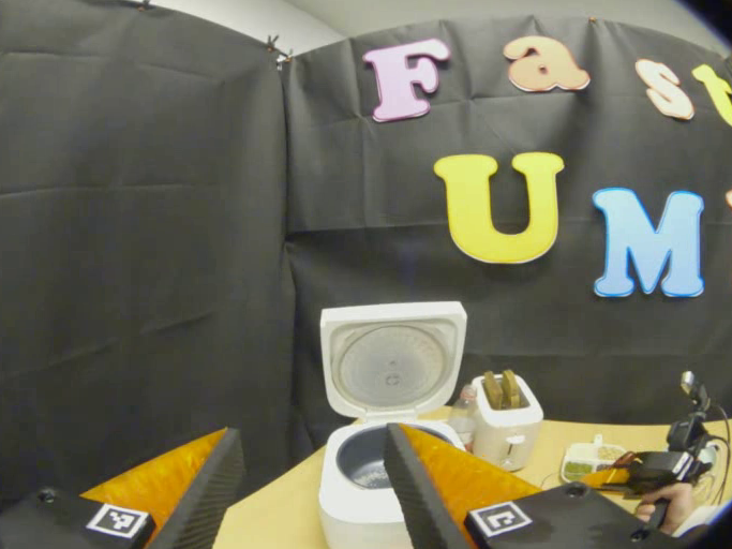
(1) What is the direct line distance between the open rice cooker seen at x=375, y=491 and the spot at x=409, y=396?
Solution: 27.2 centimetres
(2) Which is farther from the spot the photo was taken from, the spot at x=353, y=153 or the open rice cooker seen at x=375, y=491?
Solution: the spot at x=353, y=153
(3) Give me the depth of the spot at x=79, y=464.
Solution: 47.5 centimetres
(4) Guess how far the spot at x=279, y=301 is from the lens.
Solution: 113.7 centimetres
